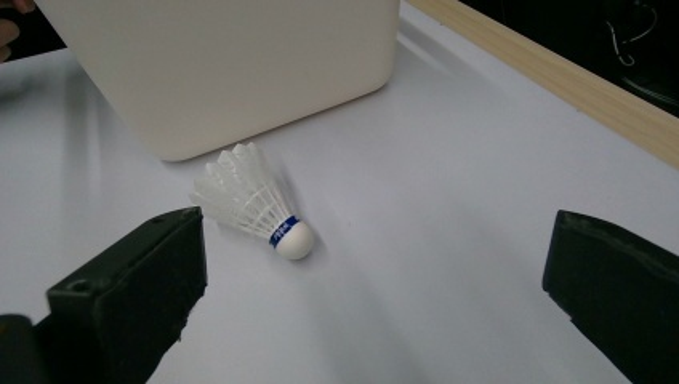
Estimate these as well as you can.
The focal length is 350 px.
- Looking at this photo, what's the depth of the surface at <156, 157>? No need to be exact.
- 29 cm
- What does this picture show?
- It shows a white shuttlecock lying on a white surface between two dark gripper jaws, beside an off-white box-like object.
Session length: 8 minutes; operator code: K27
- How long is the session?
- The session is 8 minutes long.
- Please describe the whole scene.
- A white shuttlecock with a blue band lies on a white surface, next to a large off-white box-like object. Two dark gripper jaws come in from the left and right edges. A light wood-coloured edge runs across the top right, with a dark area beyond it.
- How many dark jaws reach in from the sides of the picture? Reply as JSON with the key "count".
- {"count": 2}
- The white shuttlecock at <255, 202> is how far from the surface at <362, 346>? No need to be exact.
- 11 cm
